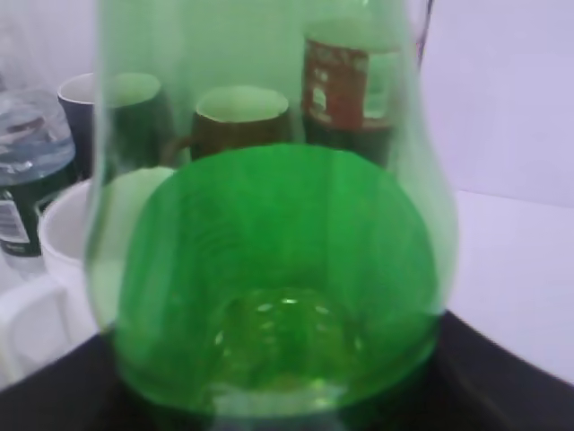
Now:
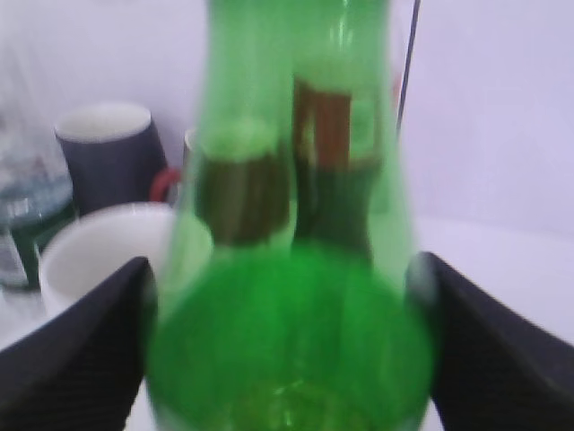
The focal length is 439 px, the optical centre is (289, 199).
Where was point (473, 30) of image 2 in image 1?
out of view
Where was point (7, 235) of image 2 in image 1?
[8, 200]
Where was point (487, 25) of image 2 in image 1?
out of view
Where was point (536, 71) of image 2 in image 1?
out of view
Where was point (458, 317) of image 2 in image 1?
on the gripper
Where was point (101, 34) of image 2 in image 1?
out of view
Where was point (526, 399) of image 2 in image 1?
on the gripper
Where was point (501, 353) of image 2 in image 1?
on the gripper
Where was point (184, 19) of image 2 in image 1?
out of view
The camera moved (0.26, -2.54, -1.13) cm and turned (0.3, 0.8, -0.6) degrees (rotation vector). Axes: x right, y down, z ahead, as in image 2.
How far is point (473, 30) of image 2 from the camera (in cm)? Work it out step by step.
Same point in image 1: out of view, so can't triangulate
Estimated depth: about 32.5 cm
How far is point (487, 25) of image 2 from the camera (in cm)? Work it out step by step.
Same point in image 1: out of view, so can't triangulate
Estimated depth: about 32.2 cm
